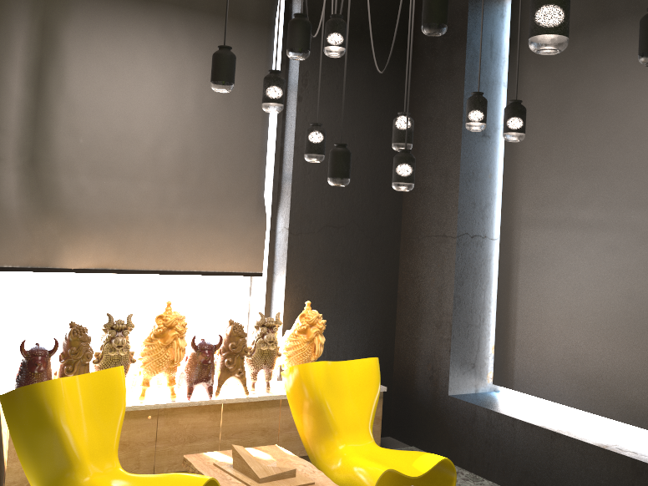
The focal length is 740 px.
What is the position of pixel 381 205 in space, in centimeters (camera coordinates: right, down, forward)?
(48, -32, 622)

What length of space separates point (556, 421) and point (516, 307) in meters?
0.93

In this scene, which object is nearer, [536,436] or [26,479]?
[26,479]

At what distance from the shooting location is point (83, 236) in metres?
5.07

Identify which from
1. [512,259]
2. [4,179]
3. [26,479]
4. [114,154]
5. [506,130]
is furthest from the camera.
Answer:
[512,259]

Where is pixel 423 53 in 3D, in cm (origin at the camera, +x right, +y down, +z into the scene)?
(84, -160, 616)

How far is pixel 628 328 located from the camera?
16.4 feet

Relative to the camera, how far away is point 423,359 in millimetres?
6050

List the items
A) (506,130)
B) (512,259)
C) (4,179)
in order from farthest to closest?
(512,259), (4,179), (506,130)

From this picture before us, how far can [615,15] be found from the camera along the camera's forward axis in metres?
5.11

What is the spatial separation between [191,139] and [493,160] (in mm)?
2407

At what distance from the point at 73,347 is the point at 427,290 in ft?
9.29

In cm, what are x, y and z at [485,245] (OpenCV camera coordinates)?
(128, 1, 594)

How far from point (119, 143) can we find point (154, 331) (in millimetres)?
1407

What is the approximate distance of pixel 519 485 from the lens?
204 inches

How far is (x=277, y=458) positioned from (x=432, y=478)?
37.2 inches

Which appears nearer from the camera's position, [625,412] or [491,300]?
[625,412]

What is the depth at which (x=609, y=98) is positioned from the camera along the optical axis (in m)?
5.14

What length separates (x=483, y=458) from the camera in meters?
5.48

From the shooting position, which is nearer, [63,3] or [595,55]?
[63,3]

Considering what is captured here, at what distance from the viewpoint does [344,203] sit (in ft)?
19.7

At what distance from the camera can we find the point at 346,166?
3969mm

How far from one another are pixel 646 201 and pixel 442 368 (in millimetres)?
1977
